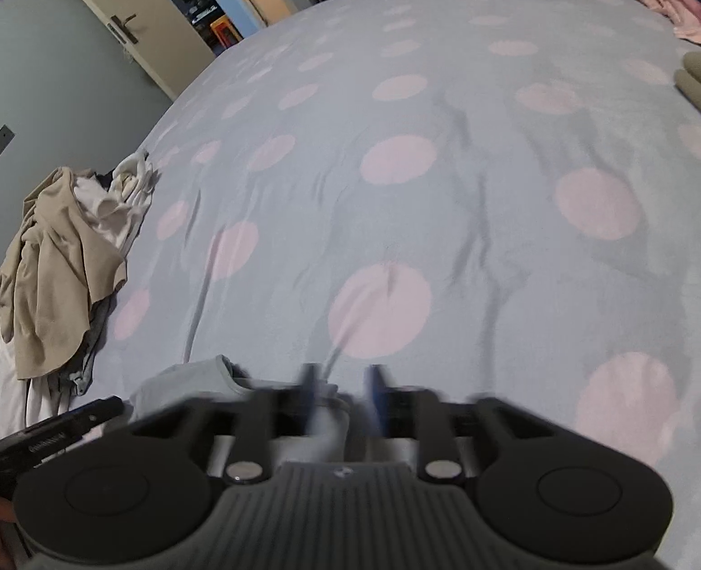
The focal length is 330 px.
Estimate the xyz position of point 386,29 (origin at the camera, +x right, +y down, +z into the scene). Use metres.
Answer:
(0.071, -0.484, 0.506)

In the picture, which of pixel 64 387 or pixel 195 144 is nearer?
pixel 64 387

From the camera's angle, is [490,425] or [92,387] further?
[92,387]

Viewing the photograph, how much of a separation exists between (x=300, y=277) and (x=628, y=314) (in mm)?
232

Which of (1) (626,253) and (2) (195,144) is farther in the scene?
(2) (195,144)

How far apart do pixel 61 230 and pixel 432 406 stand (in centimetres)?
52.1

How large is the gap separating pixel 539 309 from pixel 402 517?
170mm

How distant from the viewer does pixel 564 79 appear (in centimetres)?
26.6

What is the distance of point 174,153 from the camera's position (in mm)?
592

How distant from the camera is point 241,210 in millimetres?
350

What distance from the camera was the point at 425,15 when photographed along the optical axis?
19.32 inches

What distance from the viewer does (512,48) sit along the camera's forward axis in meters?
0.330

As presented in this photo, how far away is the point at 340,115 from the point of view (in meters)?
0.373

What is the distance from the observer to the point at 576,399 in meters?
0.145

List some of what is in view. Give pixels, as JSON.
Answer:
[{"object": "door", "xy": [138, 33]}]

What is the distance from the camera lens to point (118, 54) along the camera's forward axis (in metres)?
1.180

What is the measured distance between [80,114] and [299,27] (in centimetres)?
118.2

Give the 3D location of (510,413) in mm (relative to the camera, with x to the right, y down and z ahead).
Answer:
(42, 33, 77)
